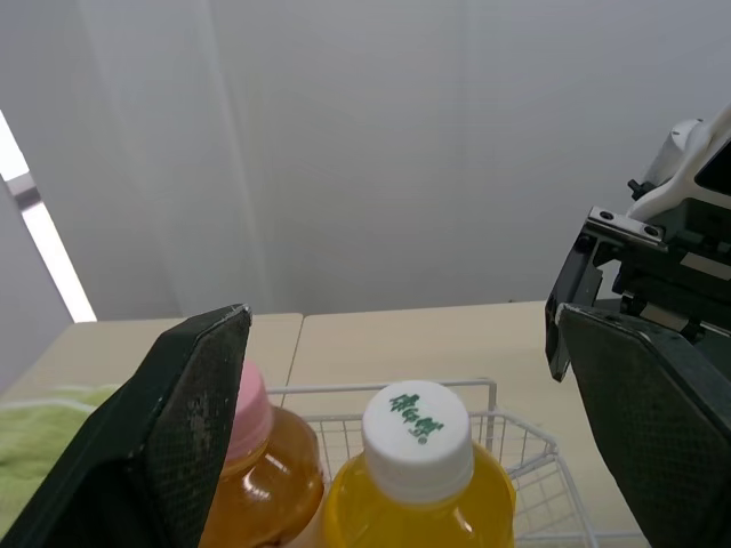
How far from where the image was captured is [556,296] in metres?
0.19

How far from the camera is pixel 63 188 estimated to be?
32.33 inches

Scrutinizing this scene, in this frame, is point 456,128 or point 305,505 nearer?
point 305,505

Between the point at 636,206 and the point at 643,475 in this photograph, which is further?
the point at 636,206

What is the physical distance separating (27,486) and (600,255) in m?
0.51

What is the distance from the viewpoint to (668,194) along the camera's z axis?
0.17 metres

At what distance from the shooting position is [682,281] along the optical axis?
17.9 centimetres

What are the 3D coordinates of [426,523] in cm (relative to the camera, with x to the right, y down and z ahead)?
(1.7, 7.2, 12.8)

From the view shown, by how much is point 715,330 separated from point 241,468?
18.7 centimetres

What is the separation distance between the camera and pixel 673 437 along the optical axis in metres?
0.07

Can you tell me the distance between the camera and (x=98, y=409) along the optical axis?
6.2cm

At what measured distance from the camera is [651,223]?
0.18m

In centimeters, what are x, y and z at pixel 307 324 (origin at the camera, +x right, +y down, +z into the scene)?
(-8.5, 7.2, 63.9)

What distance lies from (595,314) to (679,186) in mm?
117

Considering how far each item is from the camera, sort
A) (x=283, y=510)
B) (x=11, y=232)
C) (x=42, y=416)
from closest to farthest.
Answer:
1. (x=283, y=510)
2. (x=42, y=416)
3. (x=11, y=232)

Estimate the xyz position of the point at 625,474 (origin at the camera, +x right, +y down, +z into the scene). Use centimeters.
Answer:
(4.5, 3.5, 7.7)

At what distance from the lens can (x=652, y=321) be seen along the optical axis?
7.46 inches

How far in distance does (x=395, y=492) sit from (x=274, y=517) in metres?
0.04

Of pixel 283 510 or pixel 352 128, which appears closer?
pixel 283 510

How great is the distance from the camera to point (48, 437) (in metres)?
0.44

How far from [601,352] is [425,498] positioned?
0.07 m

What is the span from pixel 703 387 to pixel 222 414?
77mm

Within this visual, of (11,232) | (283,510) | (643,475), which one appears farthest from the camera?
(11,232)
